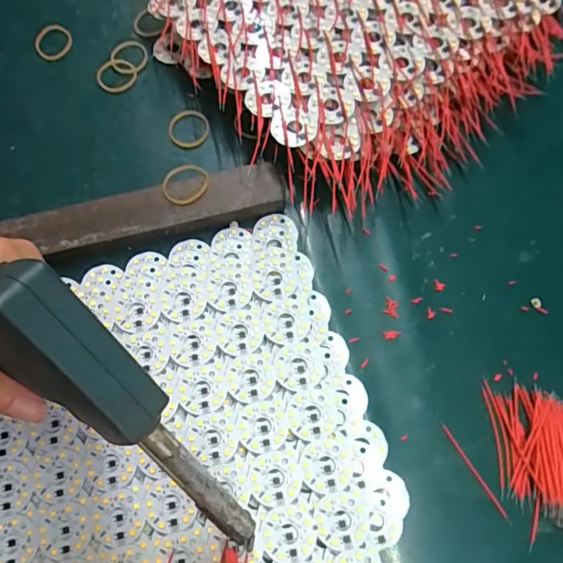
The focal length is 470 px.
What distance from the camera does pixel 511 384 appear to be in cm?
30.0

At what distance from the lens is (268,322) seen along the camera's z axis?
30.7cm

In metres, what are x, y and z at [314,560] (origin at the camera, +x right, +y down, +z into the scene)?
(0.019, 0.155, 0.247)

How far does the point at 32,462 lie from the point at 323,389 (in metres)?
0.181

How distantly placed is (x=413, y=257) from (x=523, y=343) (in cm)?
8.9

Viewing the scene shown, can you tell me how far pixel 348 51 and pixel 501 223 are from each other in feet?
0.530

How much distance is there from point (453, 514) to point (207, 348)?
175mm

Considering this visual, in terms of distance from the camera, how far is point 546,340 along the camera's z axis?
0.314 metres

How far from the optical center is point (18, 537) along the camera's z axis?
24.3 centimetres

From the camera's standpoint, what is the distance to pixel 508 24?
1.242 feet

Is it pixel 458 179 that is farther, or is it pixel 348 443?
pixel 458 179

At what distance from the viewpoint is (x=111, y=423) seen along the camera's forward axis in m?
0.181

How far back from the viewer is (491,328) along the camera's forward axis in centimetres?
31.8

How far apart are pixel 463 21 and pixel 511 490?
32.1 cm

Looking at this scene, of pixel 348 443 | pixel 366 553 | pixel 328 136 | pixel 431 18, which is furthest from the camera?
pixel 431 18

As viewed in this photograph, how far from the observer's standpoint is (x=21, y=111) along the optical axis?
37.9cm

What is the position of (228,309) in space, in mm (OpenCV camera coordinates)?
(-35, 19, 309)

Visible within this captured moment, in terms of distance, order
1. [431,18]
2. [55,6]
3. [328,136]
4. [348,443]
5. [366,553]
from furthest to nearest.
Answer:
1. [55,6]
2. [431,18]
3. [328,136]
4. [348,443]
5. [366,553]

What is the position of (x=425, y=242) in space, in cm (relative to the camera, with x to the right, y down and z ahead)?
(9.9, -2.5, 34.4)

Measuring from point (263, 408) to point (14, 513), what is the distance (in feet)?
0.513

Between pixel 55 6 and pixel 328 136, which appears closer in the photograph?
pixel 328 136

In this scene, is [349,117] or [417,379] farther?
[349,117]

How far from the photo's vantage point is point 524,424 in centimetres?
29.1
